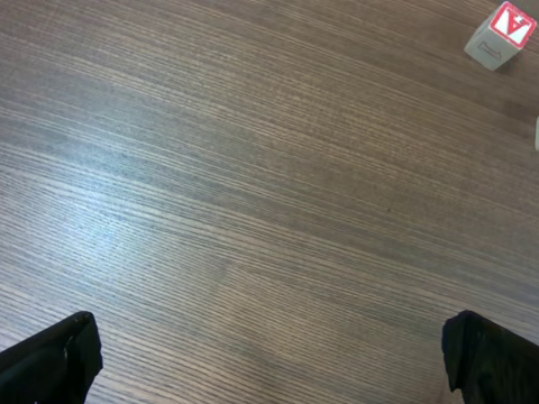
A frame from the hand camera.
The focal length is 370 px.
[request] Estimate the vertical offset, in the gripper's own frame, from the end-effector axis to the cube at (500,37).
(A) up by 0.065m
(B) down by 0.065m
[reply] (A)
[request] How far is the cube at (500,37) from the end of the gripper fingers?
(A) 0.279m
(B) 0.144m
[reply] (A)
